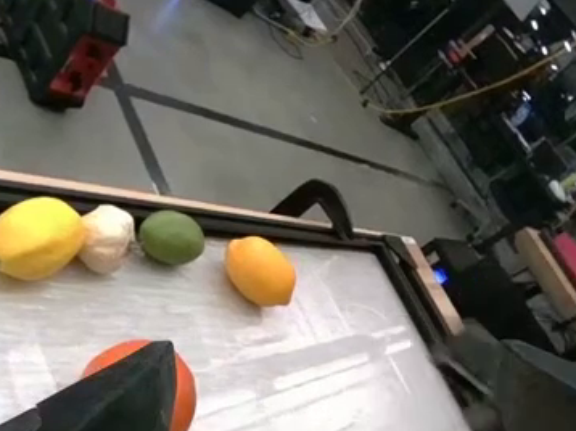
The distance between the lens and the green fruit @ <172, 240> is 42.4 cm.
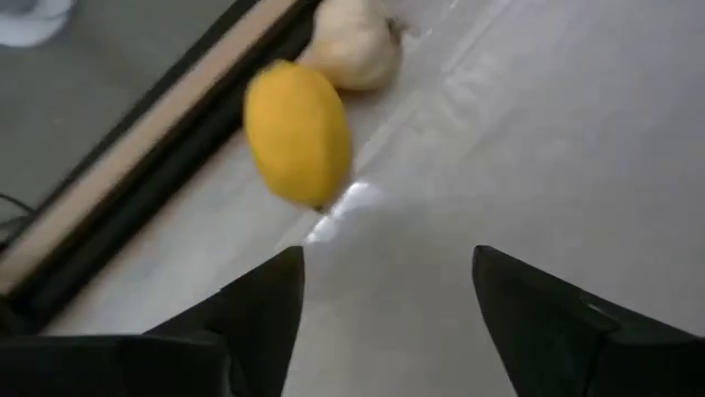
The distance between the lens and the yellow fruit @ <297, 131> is 15.3 cm.
